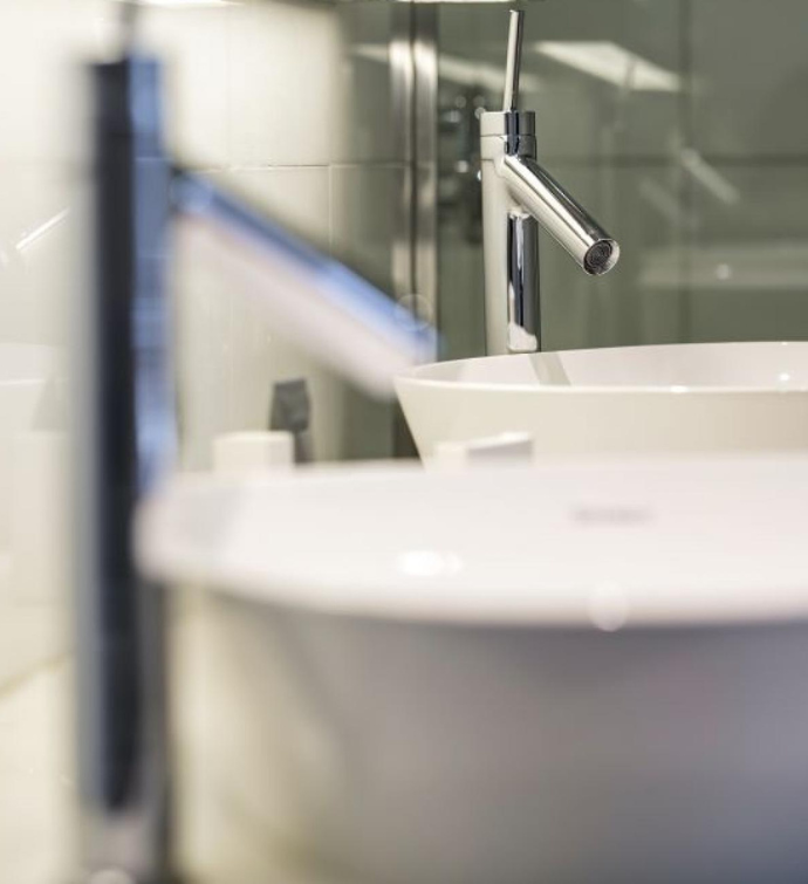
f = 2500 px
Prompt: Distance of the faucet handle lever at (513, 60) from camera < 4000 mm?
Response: Yes.

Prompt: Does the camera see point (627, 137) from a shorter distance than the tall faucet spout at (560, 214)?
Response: No.

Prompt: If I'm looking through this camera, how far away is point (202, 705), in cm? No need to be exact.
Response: Around 135 cm.

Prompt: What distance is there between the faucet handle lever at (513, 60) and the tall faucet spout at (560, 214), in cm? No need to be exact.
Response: Around 16 cm.

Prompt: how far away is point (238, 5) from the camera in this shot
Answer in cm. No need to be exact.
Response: Around 202 cm.

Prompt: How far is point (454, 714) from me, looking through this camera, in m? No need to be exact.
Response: Around 1.33 m.

